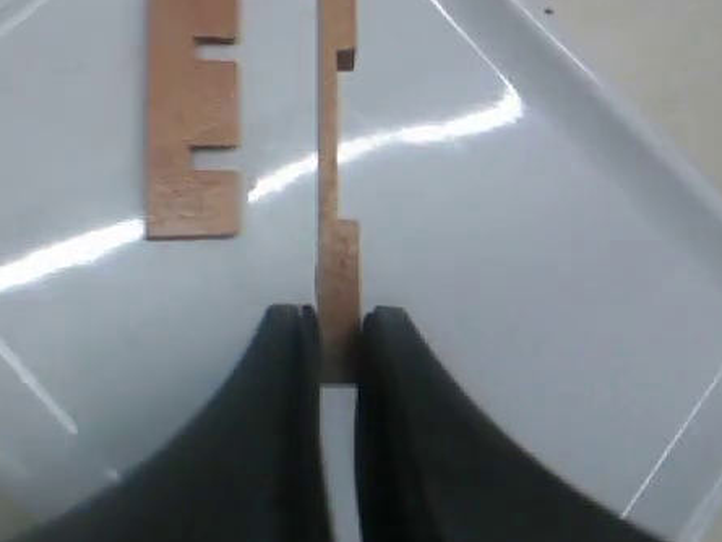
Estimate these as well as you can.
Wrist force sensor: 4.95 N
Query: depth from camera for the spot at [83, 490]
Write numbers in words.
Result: Two hundred five millimetres.
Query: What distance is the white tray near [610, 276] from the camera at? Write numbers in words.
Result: Two hundred fifty millimetres.
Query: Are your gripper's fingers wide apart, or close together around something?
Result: They are close together around one of the notched brown pieces.
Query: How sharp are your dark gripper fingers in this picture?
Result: Blurry and out of focus
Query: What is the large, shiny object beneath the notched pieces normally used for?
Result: It is a tray, normally used for holding or carrying things.
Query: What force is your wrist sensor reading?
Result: 4.95 N
